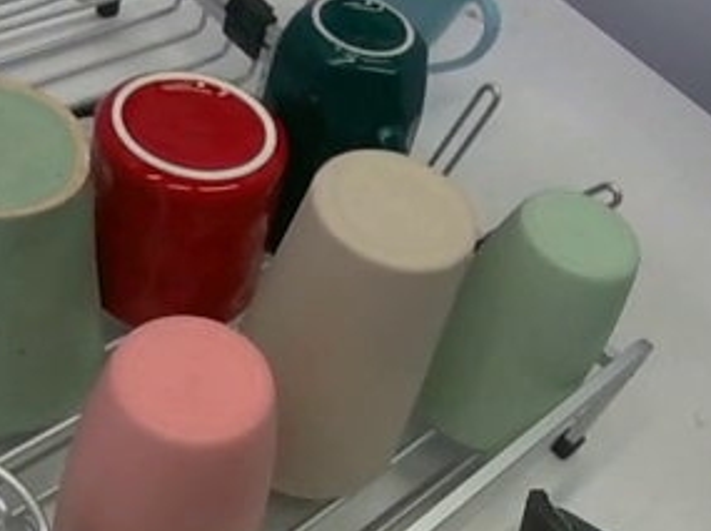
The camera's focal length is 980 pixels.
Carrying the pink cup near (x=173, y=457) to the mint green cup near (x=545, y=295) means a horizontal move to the right in the frame.
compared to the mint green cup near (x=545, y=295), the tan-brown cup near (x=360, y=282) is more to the left in this shot.
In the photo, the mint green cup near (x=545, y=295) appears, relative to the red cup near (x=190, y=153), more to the right.
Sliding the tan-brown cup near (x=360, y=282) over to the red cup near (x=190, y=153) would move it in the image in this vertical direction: up.
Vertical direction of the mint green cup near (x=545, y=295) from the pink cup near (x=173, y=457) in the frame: up
